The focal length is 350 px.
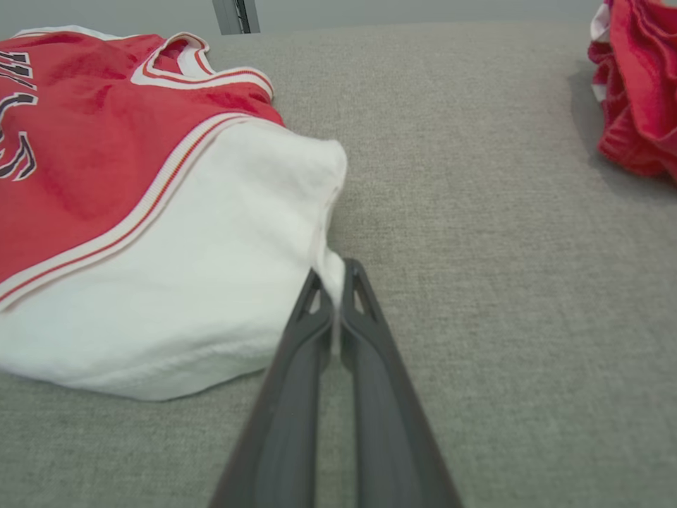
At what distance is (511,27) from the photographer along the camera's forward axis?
0.305 m

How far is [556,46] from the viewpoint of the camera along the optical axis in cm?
27.0

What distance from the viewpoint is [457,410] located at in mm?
104

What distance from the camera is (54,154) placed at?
0.167 m

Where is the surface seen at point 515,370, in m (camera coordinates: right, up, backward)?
(0.057, -0.037, -0.110)

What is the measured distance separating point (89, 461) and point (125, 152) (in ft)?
0.456

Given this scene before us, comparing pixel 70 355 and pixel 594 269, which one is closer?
pixel 70 355

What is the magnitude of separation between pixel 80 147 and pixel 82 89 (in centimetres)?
6.9

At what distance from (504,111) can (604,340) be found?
0.142 meters

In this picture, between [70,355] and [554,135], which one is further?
[554,135]

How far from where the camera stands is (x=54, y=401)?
11.0 centimetres

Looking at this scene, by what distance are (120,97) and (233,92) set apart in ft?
0.223

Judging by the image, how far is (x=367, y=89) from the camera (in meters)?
0.223

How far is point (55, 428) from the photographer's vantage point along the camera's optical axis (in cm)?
10.5

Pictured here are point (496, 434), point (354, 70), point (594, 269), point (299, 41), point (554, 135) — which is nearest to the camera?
point (496, 434)

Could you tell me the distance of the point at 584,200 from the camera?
0.498 ft

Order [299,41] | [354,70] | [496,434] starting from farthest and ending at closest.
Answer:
[299,41] → [354,70] → [496,434]

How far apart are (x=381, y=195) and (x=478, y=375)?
85 mm

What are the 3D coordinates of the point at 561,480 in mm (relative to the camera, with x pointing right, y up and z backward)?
(61, -62, -92)

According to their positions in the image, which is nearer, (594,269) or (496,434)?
(496,434)

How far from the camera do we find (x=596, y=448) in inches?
3.79

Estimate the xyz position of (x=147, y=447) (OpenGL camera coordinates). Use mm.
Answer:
(-56, -57, -100)

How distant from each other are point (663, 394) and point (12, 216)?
255mm
